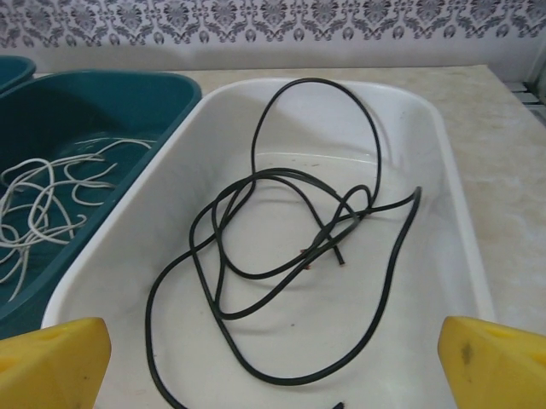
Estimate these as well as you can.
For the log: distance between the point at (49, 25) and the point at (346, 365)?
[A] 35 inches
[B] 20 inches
[B] 20 inches
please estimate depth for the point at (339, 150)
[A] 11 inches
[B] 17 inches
[A] 11 inches
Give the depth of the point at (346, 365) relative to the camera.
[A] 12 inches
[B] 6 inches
[B] 6 inches
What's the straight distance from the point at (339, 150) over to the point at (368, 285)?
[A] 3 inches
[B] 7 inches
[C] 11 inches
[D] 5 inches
[D] 5 inches
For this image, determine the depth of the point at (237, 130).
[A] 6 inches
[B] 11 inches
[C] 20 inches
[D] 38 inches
[B] 11 inches
